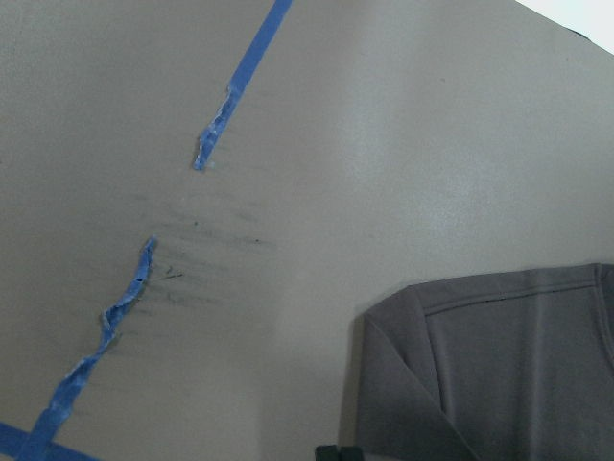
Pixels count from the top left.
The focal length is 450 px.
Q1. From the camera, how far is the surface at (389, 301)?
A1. I'd estimate 0.241 metres.

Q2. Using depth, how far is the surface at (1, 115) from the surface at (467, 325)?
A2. About 0.267 metres apart.

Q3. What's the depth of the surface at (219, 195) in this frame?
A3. 0.237 metres from the camera.

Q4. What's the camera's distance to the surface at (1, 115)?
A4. Estimated at 0.221 metres.

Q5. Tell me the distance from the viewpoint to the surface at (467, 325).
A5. 0.249 metres, roughly.

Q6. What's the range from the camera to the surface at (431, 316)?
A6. That's 0.245 metres.

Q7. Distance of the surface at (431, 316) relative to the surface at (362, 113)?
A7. Around 0.130 metres, point to point.

